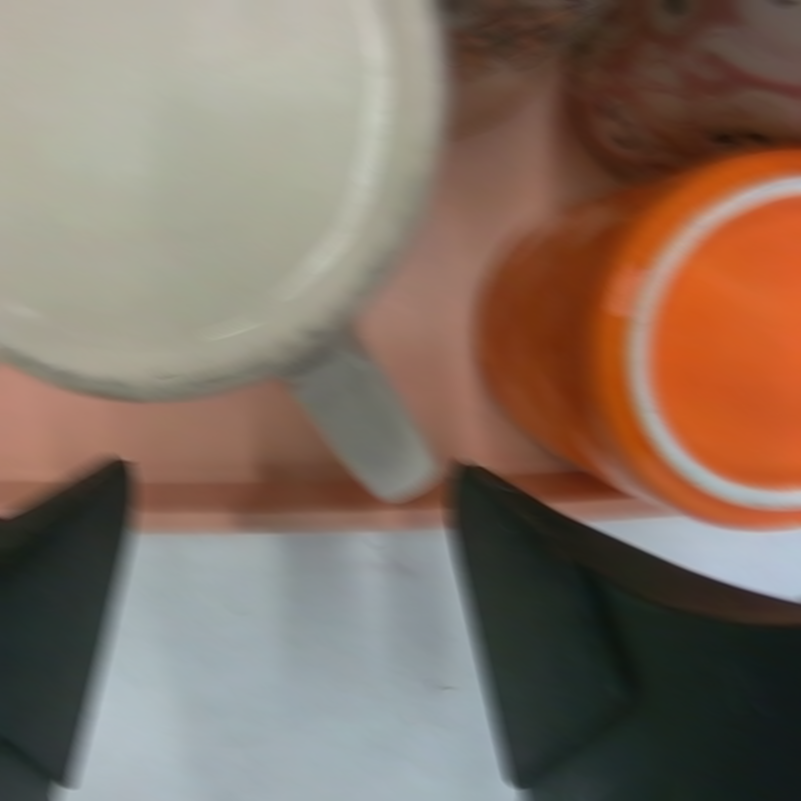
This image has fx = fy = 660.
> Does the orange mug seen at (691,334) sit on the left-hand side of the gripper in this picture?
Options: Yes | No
No
